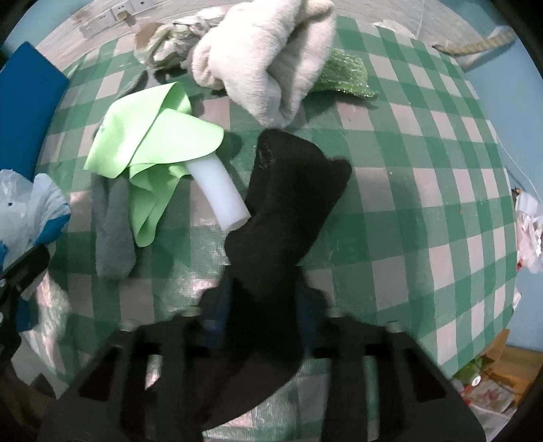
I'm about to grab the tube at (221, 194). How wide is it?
0.019m
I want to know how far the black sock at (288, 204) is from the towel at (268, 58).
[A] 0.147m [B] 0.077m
B
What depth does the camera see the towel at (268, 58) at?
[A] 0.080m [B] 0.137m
A
